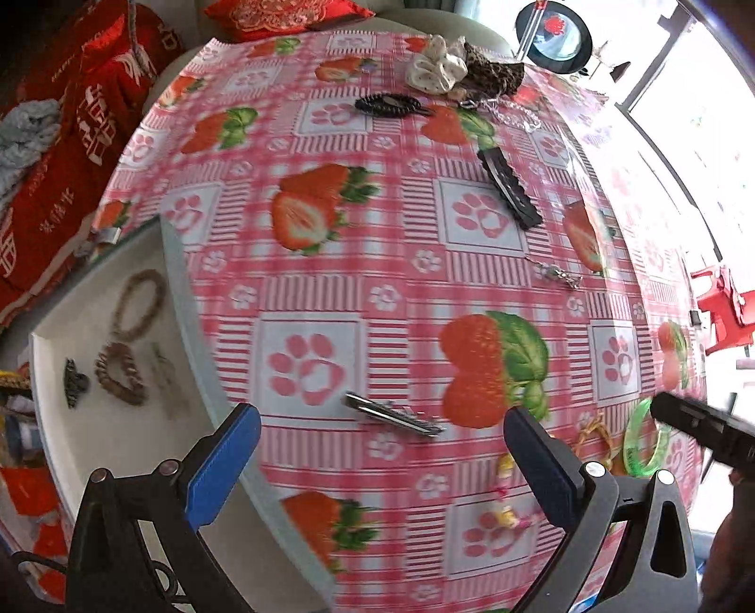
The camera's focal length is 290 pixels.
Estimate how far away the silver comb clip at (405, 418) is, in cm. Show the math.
Real size ≈ 6.4 cm
Edges: (344, 397), (443, 431)
Size in pixels = √((443 − 344)² + (431 − 397)²) = 105 px
Distance = focal length × real size ÷ size in pixels = 290 × 6.4 ÷ 105 = 17.7 cm
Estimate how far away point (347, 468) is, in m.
0.162
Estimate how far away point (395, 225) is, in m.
0.205
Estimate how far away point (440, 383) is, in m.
0.178
